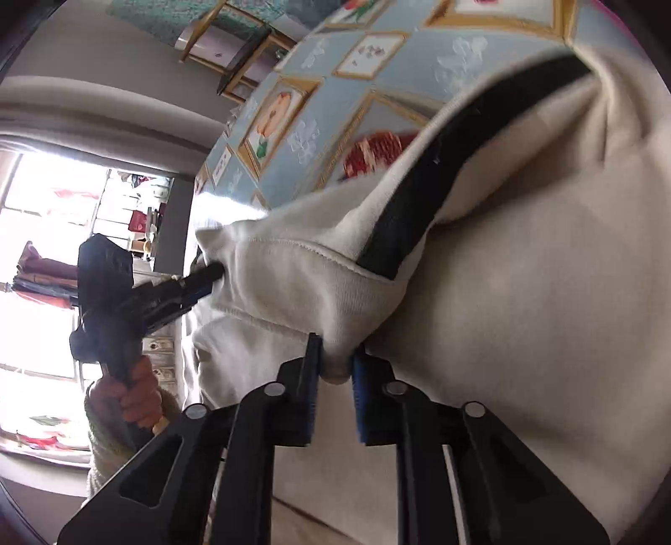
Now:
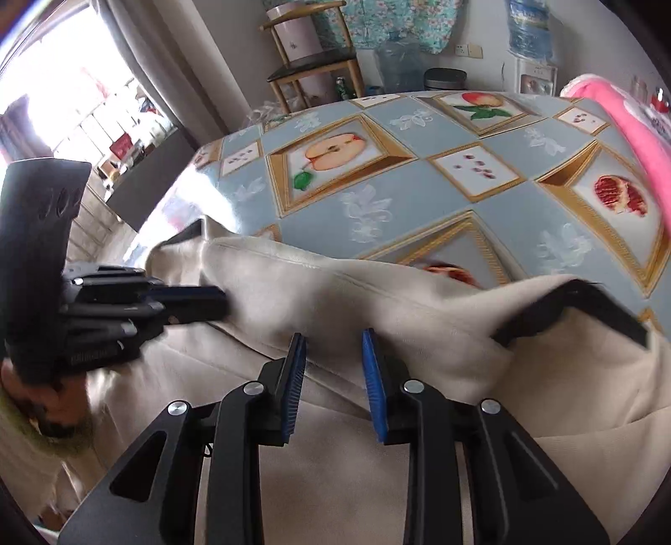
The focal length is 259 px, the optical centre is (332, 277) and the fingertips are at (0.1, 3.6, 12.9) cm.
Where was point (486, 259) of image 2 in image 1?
[396, 110]
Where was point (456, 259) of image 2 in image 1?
[372, 125]
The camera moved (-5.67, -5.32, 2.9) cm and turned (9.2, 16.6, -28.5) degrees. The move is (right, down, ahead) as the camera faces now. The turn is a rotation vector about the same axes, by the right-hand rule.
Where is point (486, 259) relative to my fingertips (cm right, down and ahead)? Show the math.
Same point in image 1: (396, 110)
Lens distortion: significant, but it mostly cancels in the depth
Without the rotation = (396, 110) rotated by (-9.2, -16.6, 28.5) degrees = (373, 196)
Disparity in x = 373 - 486 = -113 px
Pixels from centre = 373 - 332 = 41 px
Depth = (focal length · move right - pixels from centre · move ahead) / disparity = (259 · (-5.67) - 41 · 2.9) / (-113) = (-1468.53 - 118.9) / (-113) = -1587.43 / (-113) = 14.0 cm
Right of the camera ≈ 9.5 cm
Down from the camera ≈ -1.1 cm
From the fingertips = (right, down, depth) - fingertips = (9.5, -1.1, 14.0) - (0.1, 3.6, 12.9) = (9.4, -4.7, 1.1) cm
Between the fingers? no
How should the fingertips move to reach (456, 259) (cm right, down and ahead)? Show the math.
Same point in image 1: (372, 125)
Lens distortion: significant, but it mostly cancels in the depth
Without the rotation = (372, 125) rotated by (-9.2, -16.6, 28.5) degrees = (351, 195)
Disparity in x = 351 - 456 = -105 px
Pixels from centre = 351 - 332 = 19 px
Depth = (focal length · move right - pixels from centre · move ahead) / disparity = (259 · (-5.67) - 19 · 2.9) / (-105) = (-1468.53 - 55.1) / (-105) = -1523.63 / (-105) = 14.5 cm
Right of the camera ≈ 7.5 cm
Down from the camera ≈ -1.1 cm
From the fingertips = (right, down, depth) - fingertips = (7.5, -1.1, 14.5) - (0.1, 3.6, 12.9) = (7.4, -4.7, 1.6) cm
Between the fingers? no
